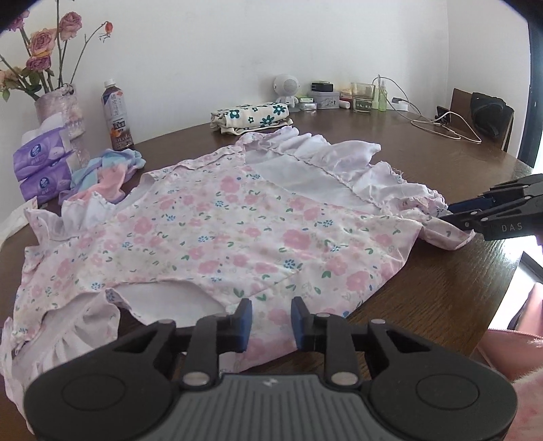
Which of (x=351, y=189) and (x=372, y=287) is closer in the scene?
(x=372, y=287)

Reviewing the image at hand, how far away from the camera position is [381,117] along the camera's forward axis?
0.69m

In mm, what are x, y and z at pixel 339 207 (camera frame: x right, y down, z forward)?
(71, -40, 255)

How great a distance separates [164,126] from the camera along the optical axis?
0.64m

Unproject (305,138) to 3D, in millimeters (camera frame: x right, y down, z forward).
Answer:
(62, -193, 425)

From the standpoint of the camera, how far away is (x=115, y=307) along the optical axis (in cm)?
16.2

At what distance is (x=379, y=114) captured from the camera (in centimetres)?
73.7

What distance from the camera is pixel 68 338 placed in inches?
5.72

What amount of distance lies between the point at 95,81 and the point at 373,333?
0.80 metres

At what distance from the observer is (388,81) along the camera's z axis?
0.88 m

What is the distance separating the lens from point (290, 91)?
700 millimetres

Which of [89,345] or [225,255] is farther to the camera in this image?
[225,255]

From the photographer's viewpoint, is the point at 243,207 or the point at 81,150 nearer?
the point at 243,207

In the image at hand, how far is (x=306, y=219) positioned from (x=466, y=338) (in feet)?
0.60

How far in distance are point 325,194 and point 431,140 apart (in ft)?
1.56

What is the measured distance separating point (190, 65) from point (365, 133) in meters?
0.53

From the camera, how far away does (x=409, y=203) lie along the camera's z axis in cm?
25.1
